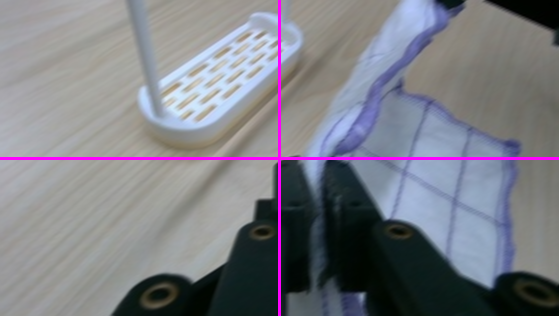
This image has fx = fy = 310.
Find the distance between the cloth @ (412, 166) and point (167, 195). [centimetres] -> Going straight from the cloth @ (412, 166) to point (167, 195) covers 18.6 cm.
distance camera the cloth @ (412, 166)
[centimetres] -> The depth of the cloth @ (412, 166) is 24.6 cm.
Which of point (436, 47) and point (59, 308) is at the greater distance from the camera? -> As for point (436, 47) and point (59, 308), the farther away is point (436, 47).
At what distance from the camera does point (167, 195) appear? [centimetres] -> The depth of point (167, 195) is 20.7 cm.
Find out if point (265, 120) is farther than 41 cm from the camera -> No.
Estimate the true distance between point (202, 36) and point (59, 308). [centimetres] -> Measured in 3D, the distance from point (202, 36) to point (59, 308) is 24.6 cm.
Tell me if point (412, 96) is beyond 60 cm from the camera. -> No.
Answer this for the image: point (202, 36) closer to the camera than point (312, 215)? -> No.
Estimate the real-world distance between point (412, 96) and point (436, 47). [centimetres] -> Point (412, 96) and point (436, 47) sit about 11.1 cm from each other.
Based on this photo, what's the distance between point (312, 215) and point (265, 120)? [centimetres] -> A string stretched from point (312, 215) to point (265, 120) would measure 17.6 cm.
